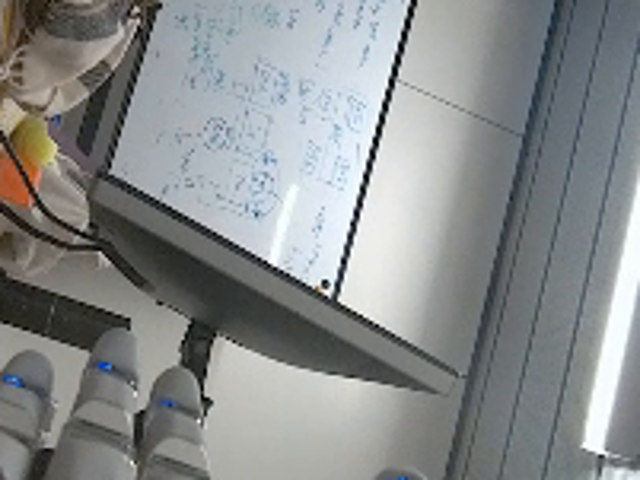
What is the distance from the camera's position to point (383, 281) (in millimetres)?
2613

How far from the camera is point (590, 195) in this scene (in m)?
2.407

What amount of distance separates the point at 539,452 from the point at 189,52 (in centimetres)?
153.6

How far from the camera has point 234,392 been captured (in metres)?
2.437

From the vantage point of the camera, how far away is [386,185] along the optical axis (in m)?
2.669

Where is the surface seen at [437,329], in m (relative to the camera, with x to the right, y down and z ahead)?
(0.412, 0.312, 2.645)

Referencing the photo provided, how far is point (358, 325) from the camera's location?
2.108ft

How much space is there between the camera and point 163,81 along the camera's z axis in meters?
2.092

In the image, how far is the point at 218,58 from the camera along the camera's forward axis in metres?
2.153

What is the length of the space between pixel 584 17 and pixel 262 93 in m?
1.262

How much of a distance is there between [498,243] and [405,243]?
35.9 centimetres

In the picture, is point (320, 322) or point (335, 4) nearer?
point (320, 322)

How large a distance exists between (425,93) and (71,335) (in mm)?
2358

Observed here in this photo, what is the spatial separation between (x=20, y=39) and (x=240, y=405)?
1907 mm

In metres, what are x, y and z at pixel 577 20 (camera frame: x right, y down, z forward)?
(0.885, -0.701, 2.775)

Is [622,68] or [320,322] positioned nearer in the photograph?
[320,322]

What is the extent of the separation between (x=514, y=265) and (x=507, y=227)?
6.60 inches

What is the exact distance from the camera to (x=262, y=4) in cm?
221.9

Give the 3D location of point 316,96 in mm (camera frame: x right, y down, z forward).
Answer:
(-27, -394, 2231)

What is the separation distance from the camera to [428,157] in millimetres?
2728
